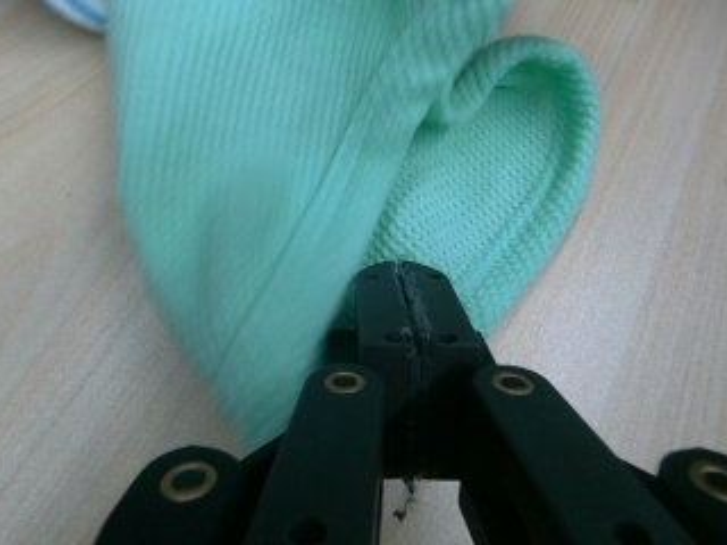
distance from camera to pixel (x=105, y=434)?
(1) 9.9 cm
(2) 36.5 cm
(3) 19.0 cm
1
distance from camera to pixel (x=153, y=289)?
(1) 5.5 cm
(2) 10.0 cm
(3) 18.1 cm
2
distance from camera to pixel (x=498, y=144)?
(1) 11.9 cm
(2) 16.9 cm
1
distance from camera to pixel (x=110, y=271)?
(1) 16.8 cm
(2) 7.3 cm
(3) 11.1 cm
3
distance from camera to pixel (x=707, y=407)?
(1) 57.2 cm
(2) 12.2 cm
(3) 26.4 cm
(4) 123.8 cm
2
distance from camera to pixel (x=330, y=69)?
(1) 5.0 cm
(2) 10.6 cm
2
